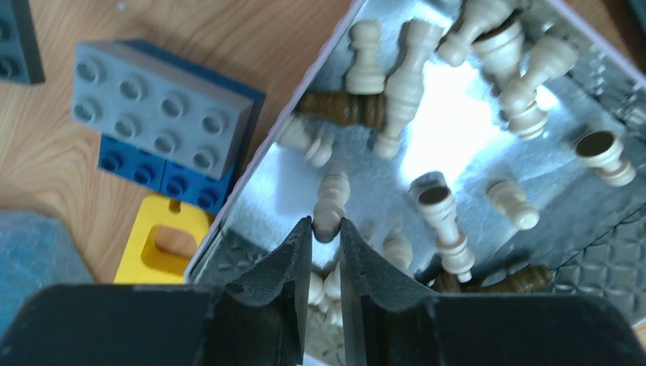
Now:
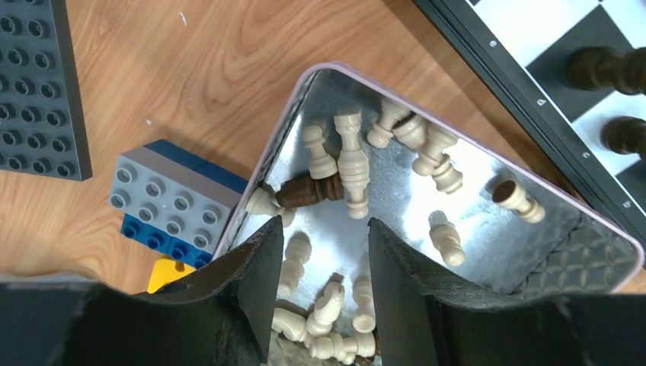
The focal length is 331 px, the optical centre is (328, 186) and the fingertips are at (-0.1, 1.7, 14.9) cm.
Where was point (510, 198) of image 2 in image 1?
[602, 155]
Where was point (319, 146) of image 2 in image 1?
[372, 49]
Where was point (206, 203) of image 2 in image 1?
[207, 106]
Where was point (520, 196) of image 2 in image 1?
[615, 153]
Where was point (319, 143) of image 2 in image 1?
[374, 46]
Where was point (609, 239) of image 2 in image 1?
out of view
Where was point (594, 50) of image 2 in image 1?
out of view
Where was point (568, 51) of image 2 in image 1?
out of view
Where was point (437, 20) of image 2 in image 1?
out of view
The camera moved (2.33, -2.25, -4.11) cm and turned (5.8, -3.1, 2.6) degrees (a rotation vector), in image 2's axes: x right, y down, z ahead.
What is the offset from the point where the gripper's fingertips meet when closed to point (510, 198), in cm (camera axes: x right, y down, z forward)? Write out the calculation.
Same point in image 1: (602, 155)
Lens distortion: small
Without the rotation = (602, 155) rotated by (-5.8, 3.1, -2.6) degrees = (631, 175)
Disparity in x = 631 - 510 = 121 px
Pixels from centre = 631 - 328 = 303 px
Depth = (focal length * move right - pixels from centre * move ahead) / disparity = (331 * 2.33 - 303 * (-4.11)) / 121 = (771.23 - (-1245.33)) / 121 = 2016.56 / 121 = 16.7 cm
Right of the camera = (x - centre x) * depth / focal length = (510 - 328) * 16.7 / 331 = 9.2 cm
Down from the camera = (y - centre y) * depth / focal length = (198 - 186) * 16.7 / 331 = 0.6 cm
Offset = (right, down, depth) - fingertips = (9.2, 0.6, 16.7) - (-0.1, 1.7, 14.9) = (9.3, -1.1, 1.8) cm
Between the fingers? no
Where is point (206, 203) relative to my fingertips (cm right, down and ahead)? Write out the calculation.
Same point in image 1: (207, 106)
Lens distortion: small
Without the rotation = (207, 106) rotated by (-5.8, 3.1, -2.6) degrees = (226, 147)
Disparity in y = 147 - 203 = -56 px
Pixels from centre = 147 - 186 = -39 px
Depth = (focal length * move down - pixels from centre * move ahead) / disparity = (331 * (-2.25) - (-39) * (-4.11)) / (-56) = (-744.75 - 160.29) / (-56) = -905.04 / (-56) = 16.2 cm
Right of the camera = (x - centre x) * depth / focal length = (206 - 328) * 16.2 / 331 = -6.0 cm
Down from the camera = (y - centre y) * depth / focal length = (203 - 186) * 16.2 / 331 = 0.8 cm
Offset = (right, down, depth) - fingertips = (-6.0, 0.8, 16.2) - (-0.1, 1.7, 14.9) = (-5.9, -0.9, 1.3) cm
Between the fingers? no
